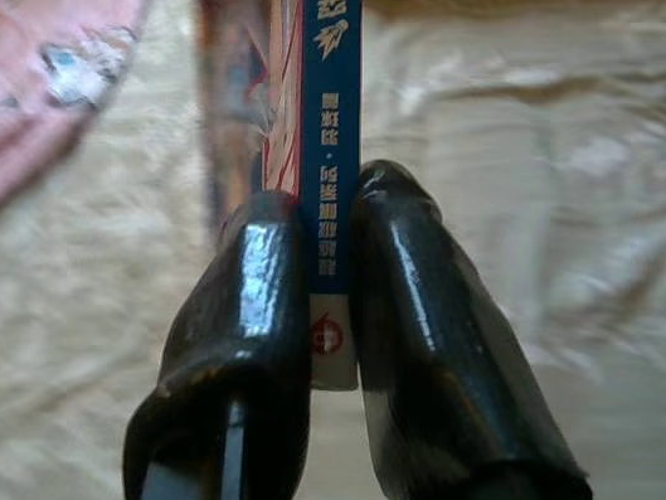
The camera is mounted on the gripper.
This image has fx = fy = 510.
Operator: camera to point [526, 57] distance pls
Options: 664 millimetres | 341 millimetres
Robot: 664 millimetres
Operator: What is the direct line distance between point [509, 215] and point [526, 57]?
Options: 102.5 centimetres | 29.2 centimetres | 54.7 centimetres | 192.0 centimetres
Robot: 29.2 centimetres
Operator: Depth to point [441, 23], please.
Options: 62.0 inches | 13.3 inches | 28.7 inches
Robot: 28.7 inches
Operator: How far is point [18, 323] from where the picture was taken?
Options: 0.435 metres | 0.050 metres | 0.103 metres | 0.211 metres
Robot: 0.435 metres
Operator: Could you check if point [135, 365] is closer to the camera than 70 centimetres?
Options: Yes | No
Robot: Yes
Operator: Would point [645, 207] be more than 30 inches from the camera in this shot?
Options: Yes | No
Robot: No
